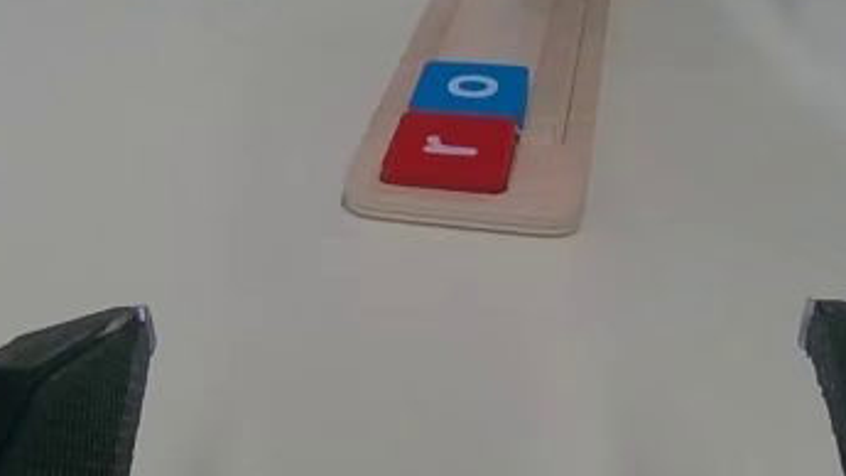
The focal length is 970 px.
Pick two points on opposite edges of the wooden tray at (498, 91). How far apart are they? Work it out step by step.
Physical size ~ 6.3 cm
Edges: (394, 79), (596, 104)
Size in the image = sqrt((596 - 394)**2 + (104 - 79)**2) = 204 px
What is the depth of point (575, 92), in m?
0.29
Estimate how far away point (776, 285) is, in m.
0.22
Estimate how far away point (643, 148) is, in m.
0.28
